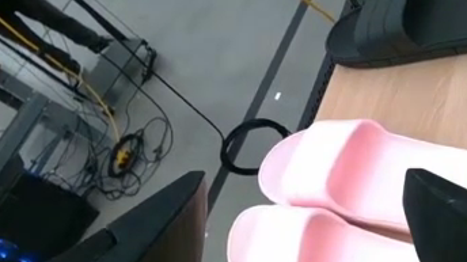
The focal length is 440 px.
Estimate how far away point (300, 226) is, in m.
0.380
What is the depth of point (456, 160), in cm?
38.3
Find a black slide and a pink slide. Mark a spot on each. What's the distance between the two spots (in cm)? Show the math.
Black slide: pixel (418, 21), depth ≈ 49.7 cm
Pink slide: pixel (337, 164), depth ≈ 40.4 cm
Offset across the image ≈ 18.6 cm
Depth offset = 49.7 − 40.4 = 9.3 cm
Total distance = √(offset across the image² + depth offset²) = √(18.6² + 9.3²) = 20.8 cm
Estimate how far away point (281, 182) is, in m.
0.447
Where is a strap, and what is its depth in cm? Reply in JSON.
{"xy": [383, 41], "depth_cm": 48.3}
